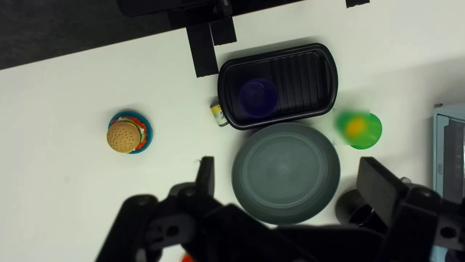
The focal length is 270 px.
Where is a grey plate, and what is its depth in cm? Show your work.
Pixel: (286, 166)
Edge pixels: (232, 173), (339, 173)
Size in pixels = 339 − 232 = 107 px
True size ≈ 25.2 cm
Depth = focal length × true size / size in pixels = 270 × 25.2 / 107 = 63.6 cm
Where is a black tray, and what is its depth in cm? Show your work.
Pixel: (299, 67)
Edge pixels: (218, 98), (337, 75)
Size in pixels = √((337 − 218)² + (98 − 75)²) = 121 px
True size ≈ 26.1 cm
Depth = focal length × true size / size in pixels = 270 × 26.1 / 121 = 58.2 cm
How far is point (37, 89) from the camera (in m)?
0.596
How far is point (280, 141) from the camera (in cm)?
62.5
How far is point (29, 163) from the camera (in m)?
0.638
